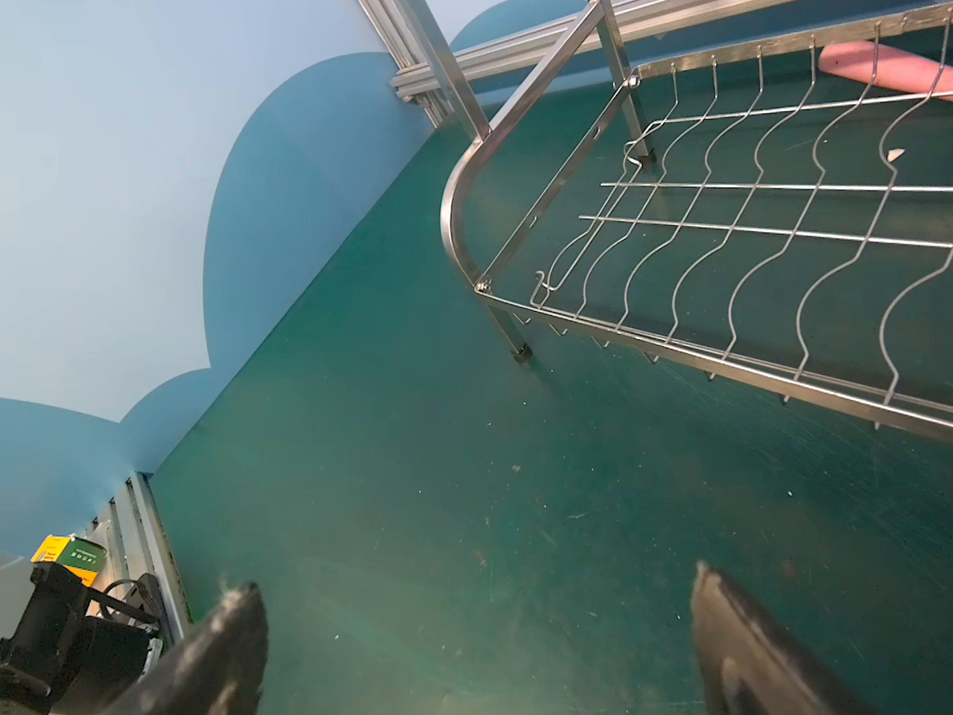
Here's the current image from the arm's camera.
Quick check: fingertips to the rack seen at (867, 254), along the approach axis, how far? Report lengths in m. Round it. Just the number. -> 0.22
Identify whether the rack is left or right of the gripper in the image. -> right
